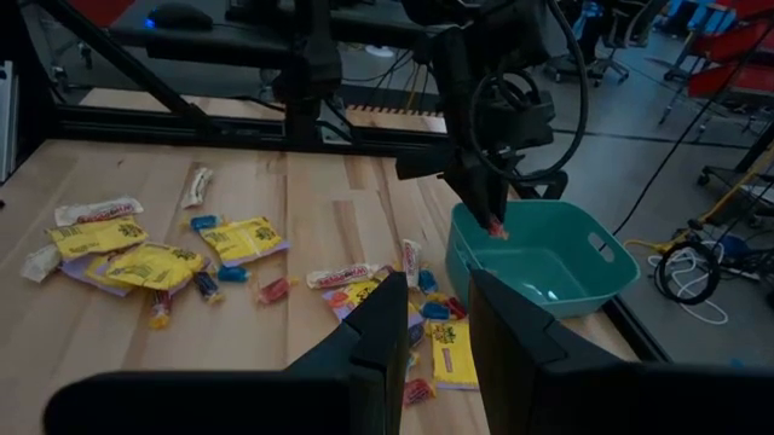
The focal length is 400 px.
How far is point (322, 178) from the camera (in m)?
0.607
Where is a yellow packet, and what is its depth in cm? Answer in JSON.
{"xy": [92, 237], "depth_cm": 40.9}
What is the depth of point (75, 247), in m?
0.394
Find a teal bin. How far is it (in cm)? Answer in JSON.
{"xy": [549, 264], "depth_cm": 54.3}
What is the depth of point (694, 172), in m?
3.073
